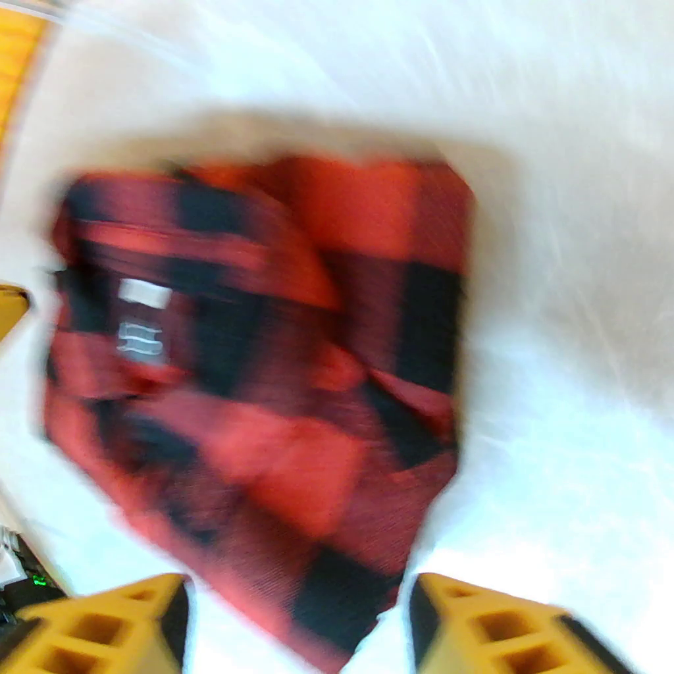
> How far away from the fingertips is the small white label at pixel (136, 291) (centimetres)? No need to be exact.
13 centimetres.
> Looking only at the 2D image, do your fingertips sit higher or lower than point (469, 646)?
The fingertips are higher in the 2D image.
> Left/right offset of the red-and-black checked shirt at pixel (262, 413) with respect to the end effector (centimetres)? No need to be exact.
Left: 1 centimetre.
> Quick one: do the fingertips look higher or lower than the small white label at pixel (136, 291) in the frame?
In the frame, the fingertips appear lower than the small white label at pixel (136, 291).
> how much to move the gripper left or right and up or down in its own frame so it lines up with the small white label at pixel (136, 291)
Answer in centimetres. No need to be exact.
Go 6 centimetres to the left and 3 centimetres up.
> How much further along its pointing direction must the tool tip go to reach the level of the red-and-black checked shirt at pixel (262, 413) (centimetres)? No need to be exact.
7 centimetres.
